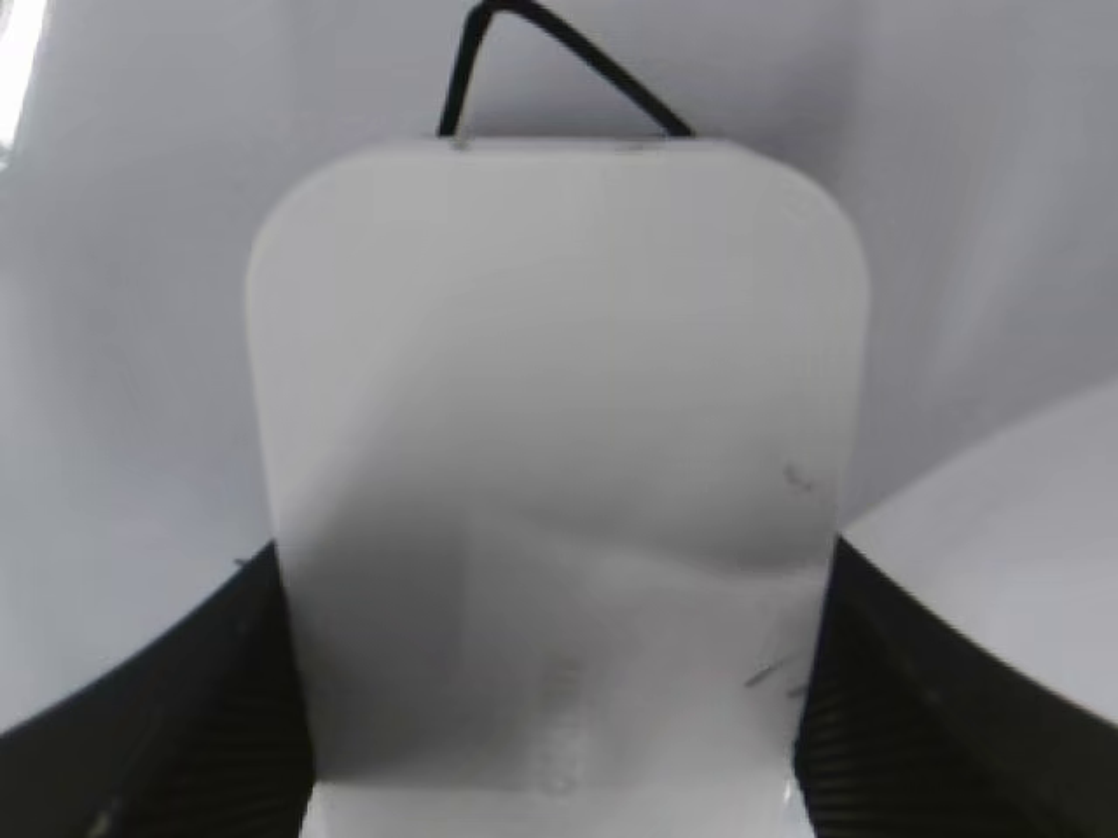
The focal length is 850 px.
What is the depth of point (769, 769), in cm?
10.9
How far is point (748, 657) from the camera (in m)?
0.10
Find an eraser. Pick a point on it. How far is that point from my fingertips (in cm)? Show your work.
Where the fingertips would meet: pixel (554, 566), depth ≈ 12.1 cm
Eraser: pixel (559, 439), depth ≈ 9.1 cm
Forward = object depth - fingertip depth = 9.1 - 12.1 = -3.0 cm
Right of the fingertips ≈ 0.1 cm
Down from the fingertips ≈ -2.0 cm
Straight-line distance = √(forward² + right² + down²) = √((-3.0)² + 0.1² + (-2.0)²) = 3.6 cm
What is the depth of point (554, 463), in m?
0.09
